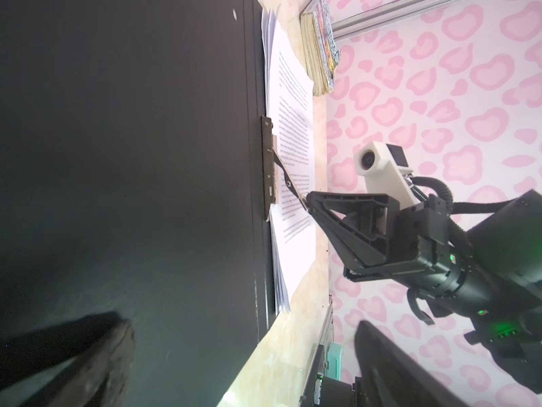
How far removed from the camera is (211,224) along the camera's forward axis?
144mm

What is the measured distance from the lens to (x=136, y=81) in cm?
9.4

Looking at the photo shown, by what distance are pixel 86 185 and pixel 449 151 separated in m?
0.77

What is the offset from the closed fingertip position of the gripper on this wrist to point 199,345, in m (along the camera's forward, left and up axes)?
(0.040, 0.031, -0.029)

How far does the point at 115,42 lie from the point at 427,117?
0.74m

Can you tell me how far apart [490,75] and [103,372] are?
839 mm

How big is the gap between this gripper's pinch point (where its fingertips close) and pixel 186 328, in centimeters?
4.9

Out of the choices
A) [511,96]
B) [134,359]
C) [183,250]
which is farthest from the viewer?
[511,96]

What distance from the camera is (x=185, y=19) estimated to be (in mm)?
124

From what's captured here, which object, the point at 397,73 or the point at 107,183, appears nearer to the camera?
the point at 107,183

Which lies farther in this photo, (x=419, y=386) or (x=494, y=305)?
(x=494, y=305)

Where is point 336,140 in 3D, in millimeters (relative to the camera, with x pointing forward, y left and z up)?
(720, -191, 177)

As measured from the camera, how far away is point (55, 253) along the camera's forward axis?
66 millimetres

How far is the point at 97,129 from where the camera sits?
78 millimetres

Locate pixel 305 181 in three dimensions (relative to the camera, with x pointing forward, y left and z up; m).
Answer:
(0.390, -0.053, 0.034)

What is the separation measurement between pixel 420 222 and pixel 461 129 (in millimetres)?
566

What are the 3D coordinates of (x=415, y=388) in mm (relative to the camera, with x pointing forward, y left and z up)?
(67, -38, -47)

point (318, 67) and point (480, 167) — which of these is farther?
point (480, 167)

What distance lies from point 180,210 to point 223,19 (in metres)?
0.14

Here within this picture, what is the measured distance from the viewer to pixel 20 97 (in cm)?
5.8

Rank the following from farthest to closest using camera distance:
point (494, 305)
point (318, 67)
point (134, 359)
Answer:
point (318, 67) > point (494, 305) > point (134, 359)

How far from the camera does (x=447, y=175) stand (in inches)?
25.19

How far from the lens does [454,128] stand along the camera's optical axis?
631 mm

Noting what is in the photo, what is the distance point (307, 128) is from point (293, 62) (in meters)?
0.11

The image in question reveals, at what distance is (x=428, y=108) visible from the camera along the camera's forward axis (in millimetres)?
645

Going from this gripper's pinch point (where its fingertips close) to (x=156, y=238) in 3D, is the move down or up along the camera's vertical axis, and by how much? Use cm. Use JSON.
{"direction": "up", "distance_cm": 3.5}

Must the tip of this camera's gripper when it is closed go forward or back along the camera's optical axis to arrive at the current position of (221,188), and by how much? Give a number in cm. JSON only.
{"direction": "forward", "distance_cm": 6.2}
